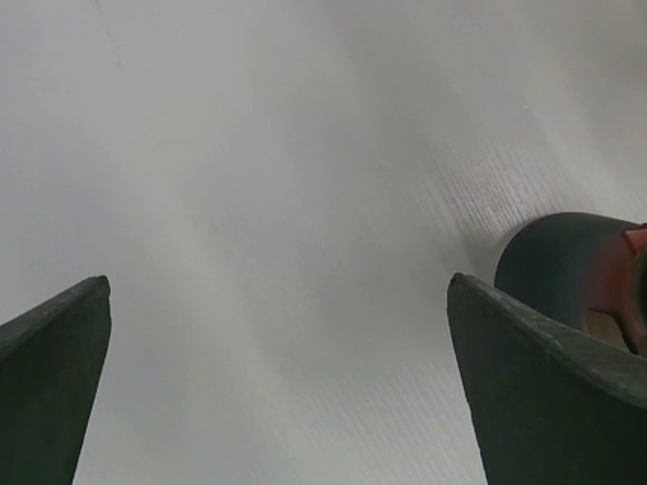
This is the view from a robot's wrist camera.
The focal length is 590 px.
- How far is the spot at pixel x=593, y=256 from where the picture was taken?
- Somewhere near 27.9 centimeters.
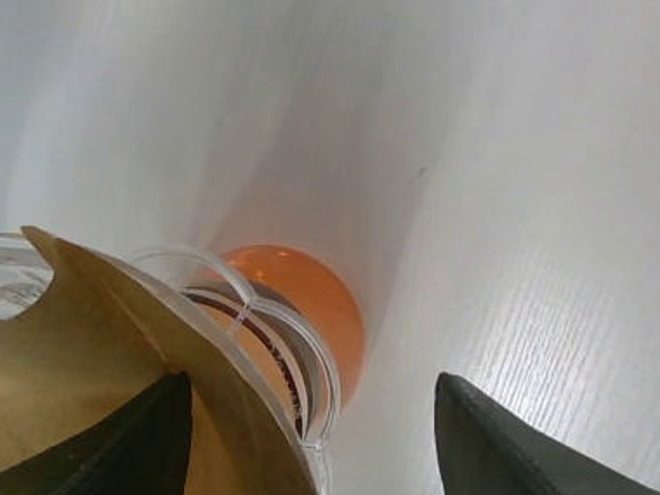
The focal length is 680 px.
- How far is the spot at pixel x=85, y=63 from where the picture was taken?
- Somewhere near 31.8 centimeters.
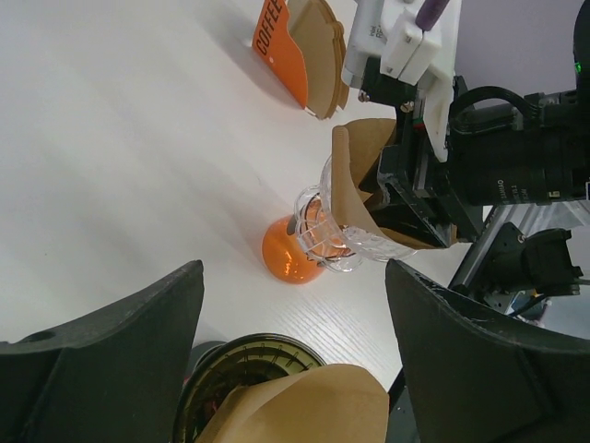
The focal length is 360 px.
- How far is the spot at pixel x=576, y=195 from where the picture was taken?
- Somewhere near 18.4 centimeters.
